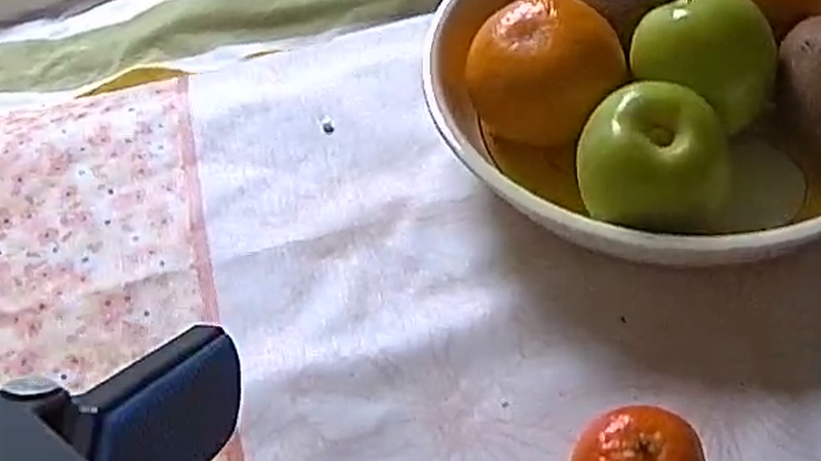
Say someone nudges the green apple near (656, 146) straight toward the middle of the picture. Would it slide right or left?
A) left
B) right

A

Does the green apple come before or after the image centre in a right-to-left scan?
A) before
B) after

A

